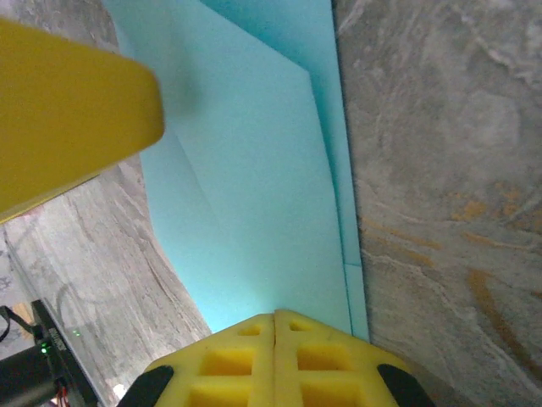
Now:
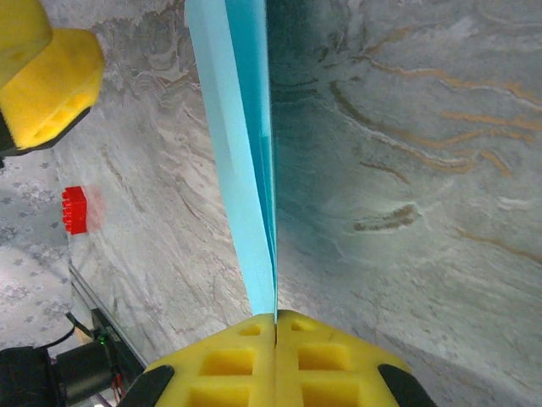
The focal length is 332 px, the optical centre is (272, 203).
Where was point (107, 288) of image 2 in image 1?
[49, 289]
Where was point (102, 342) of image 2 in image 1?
[43, 348]
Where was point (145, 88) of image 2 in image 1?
hidden
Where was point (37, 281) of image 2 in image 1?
out of view
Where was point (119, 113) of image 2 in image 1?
hidden
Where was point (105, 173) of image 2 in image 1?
hidden
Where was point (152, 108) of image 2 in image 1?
hidden
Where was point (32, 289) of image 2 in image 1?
out of view
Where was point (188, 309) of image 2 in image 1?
hidden
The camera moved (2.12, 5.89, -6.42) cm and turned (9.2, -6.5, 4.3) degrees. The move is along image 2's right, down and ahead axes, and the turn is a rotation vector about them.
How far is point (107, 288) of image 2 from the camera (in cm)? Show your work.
Match in image 1: (49, 289)
Lens distortion: small
With the camera's turn undone = (49, 289) rotated by (-9.2, 6.5, -4.3) degrees = (98, 356)
Disparity in y = 356 - 288 = 68 px
Pixels from centre = 356 - 203 = 153 px
Depth = (focal length · move down - pixels from centre · move ahead) / disparity = (332 · 5.89 - 153 · (-6.42)) / 68 = (1955.48 - (-982.26)) / 68 = 2937.74 / 68 = 43.2 cm
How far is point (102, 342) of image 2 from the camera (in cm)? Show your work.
Match in image 1: (43, 348)
Lens distortion: small
With the camera's turn undone = (43, 348) rotated by (-9.2, 6.5, -4.3) degrees = (91, 420)
Disparity in y = 420 - 342 = 78 px
Pixels from centre = 420 - 203 = 217 px
Depth = (focal length · move down - pixels from centre · move ahead) / disparity = (332 · 5.89 - 217 · (-6.42)) / 78 = (1955.48 - (-1393.14)) / 78 = 3348.62 / 78 = 42.9 cm
